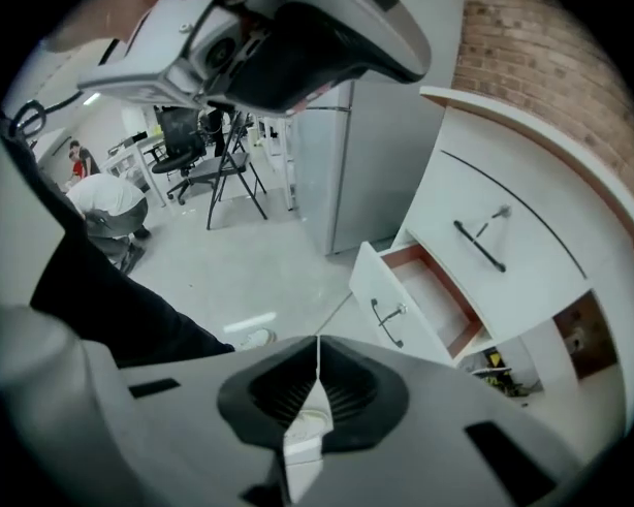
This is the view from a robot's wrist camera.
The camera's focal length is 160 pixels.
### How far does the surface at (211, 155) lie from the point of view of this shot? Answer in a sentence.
The camera sees the surface at (211, 155) at a depth of 2.423 metres.

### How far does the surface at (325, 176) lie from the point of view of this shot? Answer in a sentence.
The camera sees the surface at (325, 176) at a depth of 0.554 metres.

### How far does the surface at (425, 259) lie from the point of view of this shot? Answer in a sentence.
The camera sees the surface at (425, 259) at a depth of 0.456 metres.

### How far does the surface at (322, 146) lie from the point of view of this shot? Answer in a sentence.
The camera sees the surface at (322, 146) at a depth of 0.496 metres.

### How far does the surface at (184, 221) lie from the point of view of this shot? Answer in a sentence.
The camera sees the surface at (184, 221) at a depth of 1.123 metres.

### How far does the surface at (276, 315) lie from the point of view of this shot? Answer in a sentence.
The camera sees the surface at (276, 315) at a depth of 0.657 metres.

